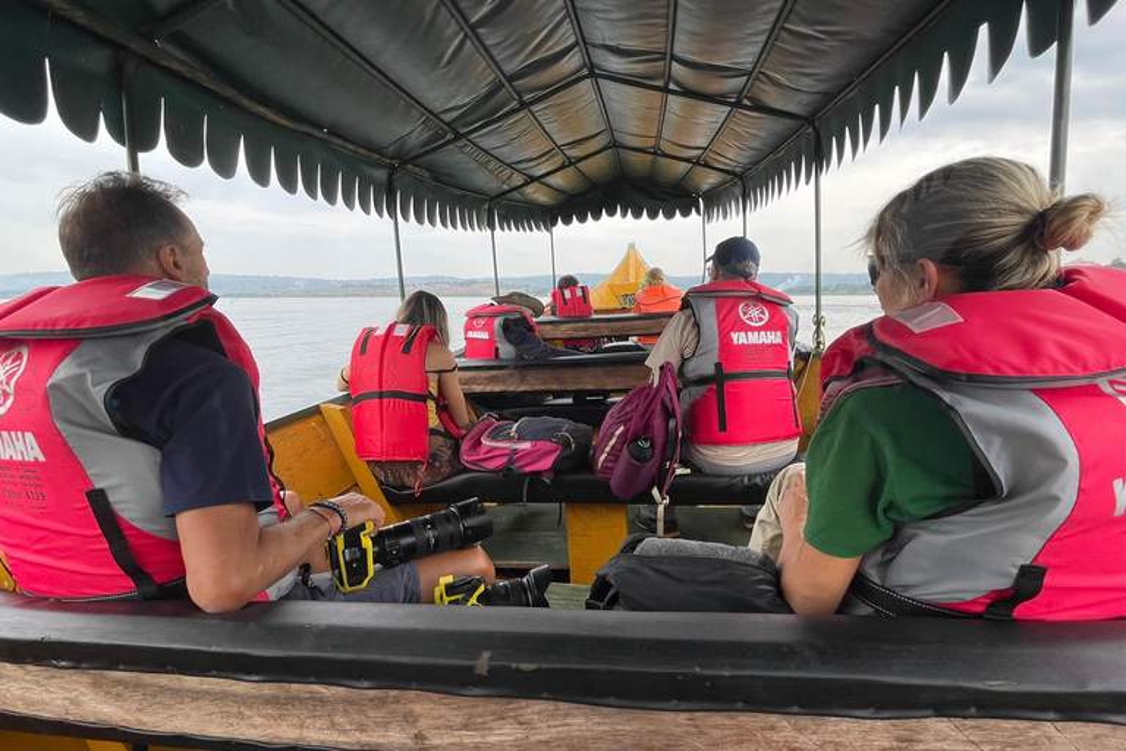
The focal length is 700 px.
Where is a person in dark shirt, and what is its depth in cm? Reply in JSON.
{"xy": [213, 424], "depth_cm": 120.3}
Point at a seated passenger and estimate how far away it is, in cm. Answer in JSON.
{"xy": [966, 418], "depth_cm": 98.4}
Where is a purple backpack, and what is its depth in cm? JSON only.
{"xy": [641, 439], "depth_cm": 240.4}
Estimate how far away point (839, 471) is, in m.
1.089
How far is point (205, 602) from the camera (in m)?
1.224
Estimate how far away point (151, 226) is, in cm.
139.1
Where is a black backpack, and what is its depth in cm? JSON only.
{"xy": [686, 578], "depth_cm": 134.1}
